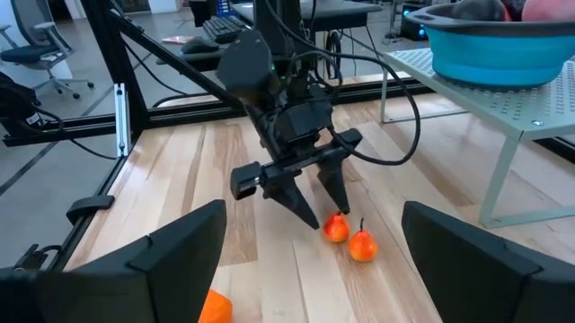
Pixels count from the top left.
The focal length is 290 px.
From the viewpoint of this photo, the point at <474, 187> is 42 cm away.
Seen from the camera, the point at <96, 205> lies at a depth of 43 cm.
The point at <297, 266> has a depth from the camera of 33 cm.
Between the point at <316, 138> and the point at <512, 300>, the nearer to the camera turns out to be the point at <512, 300>.
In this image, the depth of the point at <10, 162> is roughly 225 cm.
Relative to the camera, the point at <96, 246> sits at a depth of 37 cm.
